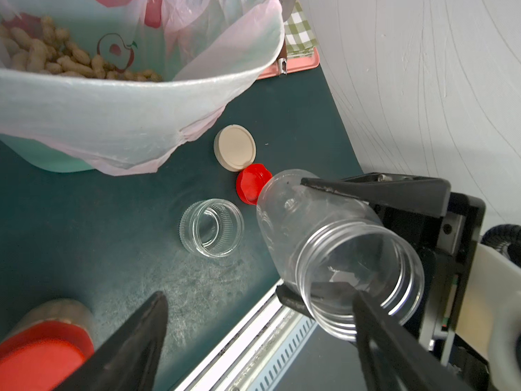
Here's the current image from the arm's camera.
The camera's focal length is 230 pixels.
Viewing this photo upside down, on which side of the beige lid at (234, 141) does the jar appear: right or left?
Left
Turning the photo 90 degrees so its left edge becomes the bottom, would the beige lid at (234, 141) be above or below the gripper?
Below
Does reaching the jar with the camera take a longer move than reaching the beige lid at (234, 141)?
No
